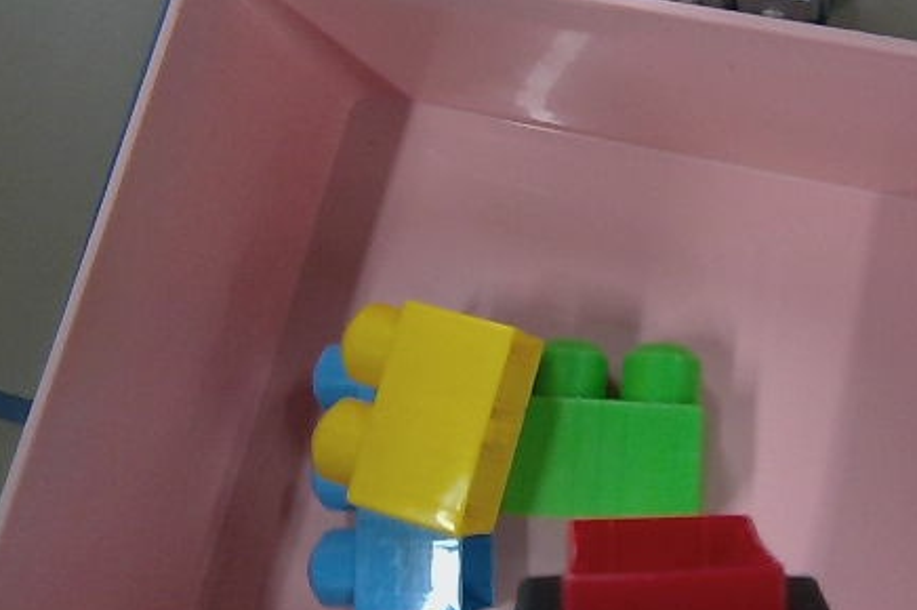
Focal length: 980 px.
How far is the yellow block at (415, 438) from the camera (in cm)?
28.7
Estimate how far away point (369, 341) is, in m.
0.30
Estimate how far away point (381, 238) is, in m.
0.38
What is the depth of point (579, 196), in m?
0.36
